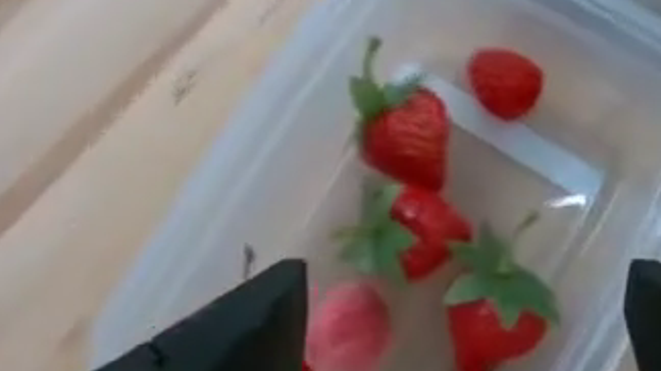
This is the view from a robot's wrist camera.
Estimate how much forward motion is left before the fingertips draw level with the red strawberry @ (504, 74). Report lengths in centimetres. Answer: 12.7 centimeters.
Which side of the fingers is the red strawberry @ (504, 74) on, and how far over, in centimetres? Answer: 1.8 centimeters to the right.
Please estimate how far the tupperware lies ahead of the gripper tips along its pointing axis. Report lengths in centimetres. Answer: 12.7 centimeters.
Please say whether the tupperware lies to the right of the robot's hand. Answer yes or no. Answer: Yes.
